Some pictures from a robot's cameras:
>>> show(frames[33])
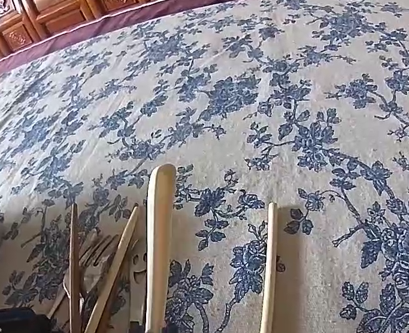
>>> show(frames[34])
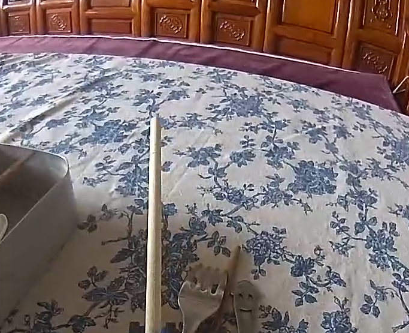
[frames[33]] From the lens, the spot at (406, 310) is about 15 centimeters away.
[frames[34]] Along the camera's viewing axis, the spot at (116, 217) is 30 centimeters out.
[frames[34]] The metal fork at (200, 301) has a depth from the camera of 23 centimeters.
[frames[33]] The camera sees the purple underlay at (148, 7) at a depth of 107 centimeters.
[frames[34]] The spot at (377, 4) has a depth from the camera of 104 centimeters.
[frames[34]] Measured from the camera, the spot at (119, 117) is 45 centimeters away.
